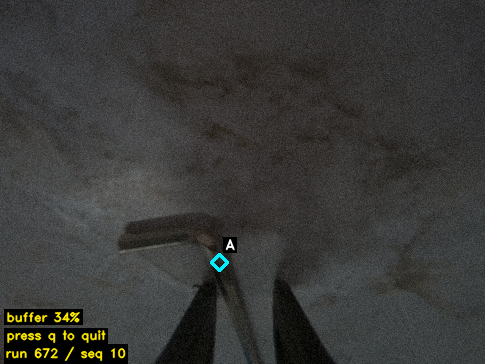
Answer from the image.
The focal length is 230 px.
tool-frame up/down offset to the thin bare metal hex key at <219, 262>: 0.8 in up.
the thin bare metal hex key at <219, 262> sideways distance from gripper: 0.4 in to the left.
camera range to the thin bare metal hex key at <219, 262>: 3.3 in.
